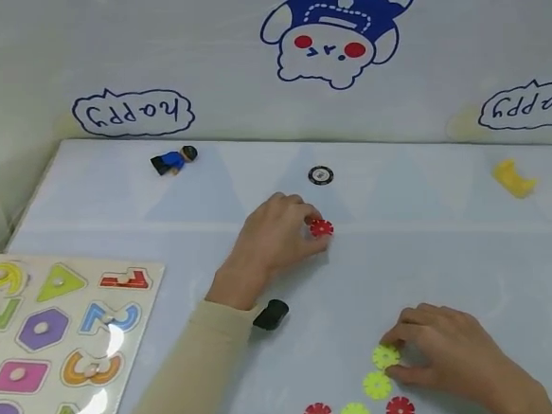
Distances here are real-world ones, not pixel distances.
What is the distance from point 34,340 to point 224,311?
0.24 metres

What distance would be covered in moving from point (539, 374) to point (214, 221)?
468 mm

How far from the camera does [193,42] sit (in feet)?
2.01

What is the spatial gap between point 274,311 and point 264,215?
0.12 meters

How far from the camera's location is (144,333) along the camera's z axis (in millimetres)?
569

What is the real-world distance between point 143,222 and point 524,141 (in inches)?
24.72

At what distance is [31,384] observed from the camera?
543mm

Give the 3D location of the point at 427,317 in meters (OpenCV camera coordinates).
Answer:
(0.167, 0.135, 0.477)

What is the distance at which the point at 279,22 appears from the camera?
0.57m

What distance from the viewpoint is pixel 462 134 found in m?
0.70

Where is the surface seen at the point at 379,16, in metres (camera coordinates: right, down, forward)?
(0.135, -0.277, 0.553)

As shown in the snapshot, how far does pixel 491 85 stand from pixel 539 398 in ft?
1.54

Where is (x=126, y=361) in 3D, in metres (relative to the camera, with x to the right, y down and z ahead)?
(-0.164, 0.191, 0.551)

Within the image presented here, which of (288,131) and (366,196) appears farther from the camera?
(288,131)

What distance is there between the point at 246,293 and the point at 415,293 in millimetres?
221

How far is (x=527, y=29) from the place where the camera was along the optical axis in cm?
54.2

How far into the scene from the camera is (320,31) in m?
0.58

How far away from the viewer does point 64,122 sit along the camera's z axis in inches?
28.87

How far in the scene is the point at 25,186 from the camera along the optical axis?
72.0 centimetres
